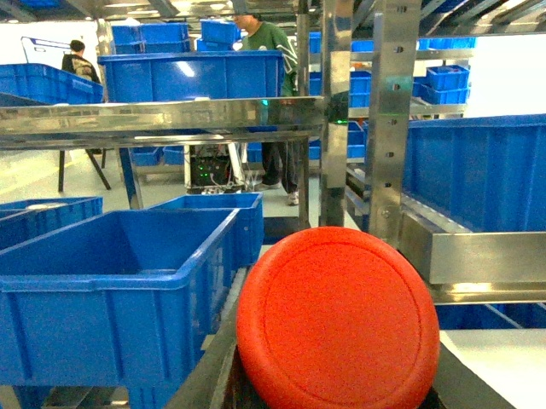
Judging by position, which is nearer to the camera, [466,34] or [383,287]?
[383,287]

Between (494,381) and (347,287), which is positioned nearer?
(347,287)

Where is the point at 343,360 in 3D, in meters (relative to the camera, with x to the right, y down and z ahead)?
(0.011, 0.027, 0.063)

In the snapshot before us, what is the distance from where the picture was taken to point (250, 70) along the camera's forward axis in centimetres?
88.3

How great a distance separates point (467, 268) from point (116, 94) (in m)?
0.913

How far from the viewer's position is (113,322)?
44.7 centimetres

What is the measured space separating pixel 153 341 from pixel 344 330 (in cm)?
45.3

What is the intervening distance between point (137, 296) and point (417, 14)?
21.07 inches

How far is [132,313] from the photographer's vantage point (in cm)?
44.2

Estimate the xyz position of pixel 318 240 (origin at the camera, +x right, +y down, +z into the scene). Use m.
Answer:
(0.008, 0.006, 0.070)

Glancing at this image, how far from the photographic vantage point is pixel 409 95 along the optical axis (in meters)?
0.516

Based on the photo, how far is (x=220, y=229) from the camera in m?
0.682

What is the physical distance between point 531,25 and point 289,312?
4.676ft

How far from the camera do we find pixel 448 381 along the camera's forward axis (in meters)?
0.064

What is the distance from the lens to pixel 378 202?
0.577 meters

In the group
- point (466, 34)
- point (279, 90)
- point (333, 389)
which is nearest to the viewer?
point (333, 389)

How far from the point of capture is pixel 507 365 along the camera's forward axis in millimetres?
484
